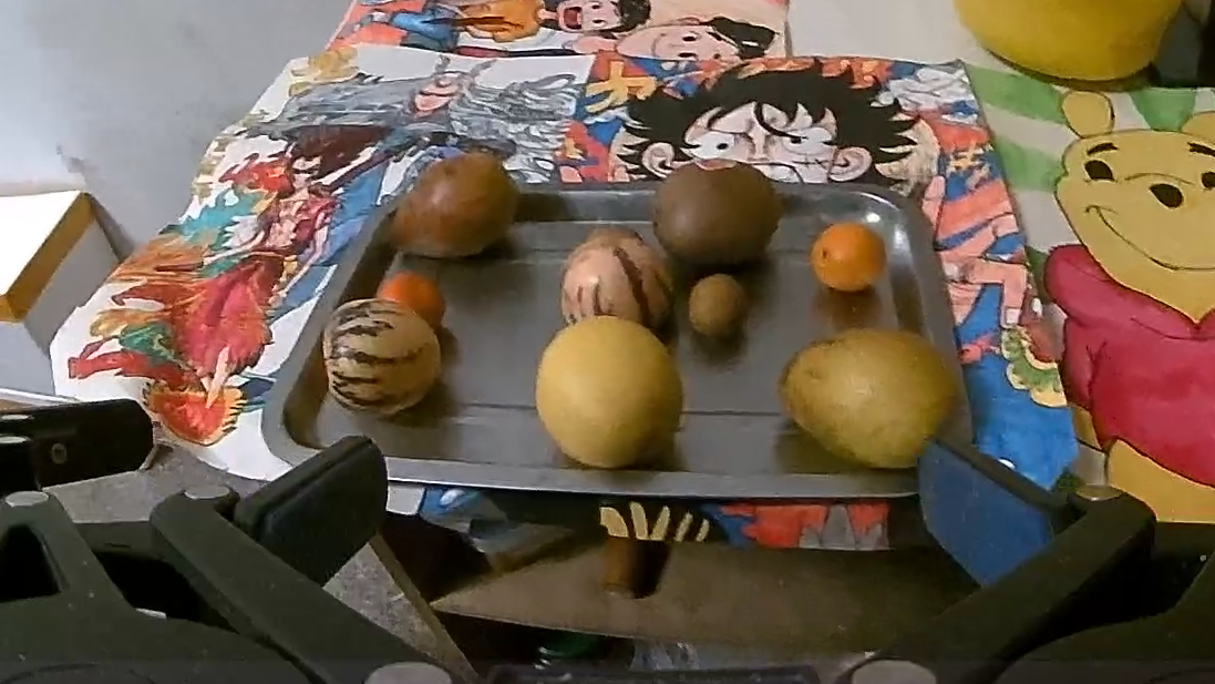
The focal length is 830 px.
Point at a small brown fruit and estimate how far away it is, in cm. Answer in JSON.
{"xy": [462, 204], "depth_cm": 41.2}
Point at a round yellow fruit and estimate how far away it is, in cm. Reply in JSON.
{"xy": [609, 384], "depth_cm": 30.3}
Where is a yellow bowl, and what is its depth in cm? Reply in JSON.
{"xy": [1040, 19], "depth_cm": 49.0}
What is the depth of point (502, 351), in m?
0.384
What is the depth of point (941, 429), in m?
0.281
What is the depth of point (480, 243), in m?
0.425
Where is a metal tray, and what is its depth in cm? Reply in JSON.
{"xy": [474, 429], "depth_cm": 34.7}
